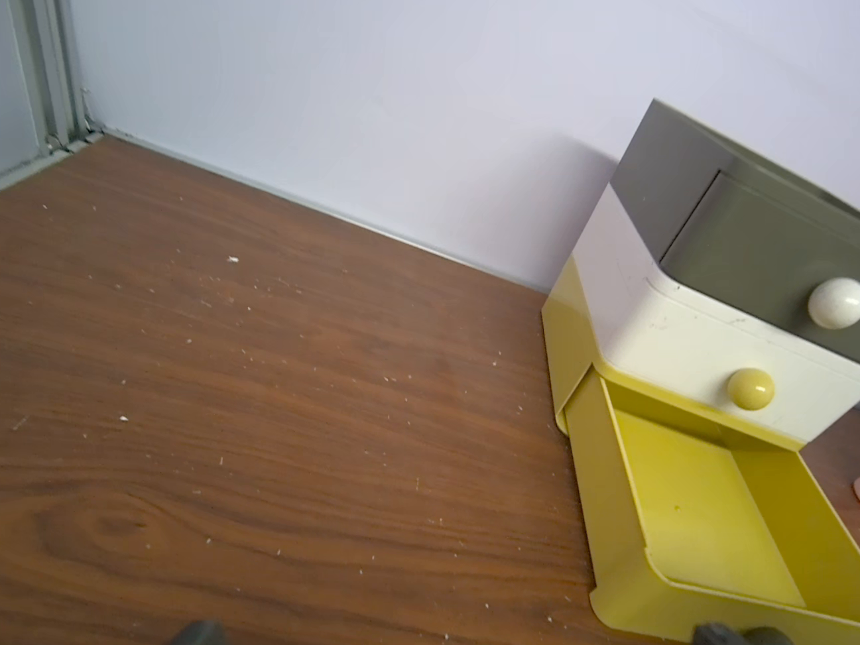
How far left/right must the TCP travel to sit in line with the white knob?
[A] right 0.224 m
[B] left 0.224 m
[A]
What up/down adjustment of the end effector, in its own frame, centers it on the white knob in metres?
up 0.007 m
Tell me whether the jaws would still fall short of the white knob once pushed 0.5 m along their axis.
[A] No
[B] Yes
[A]
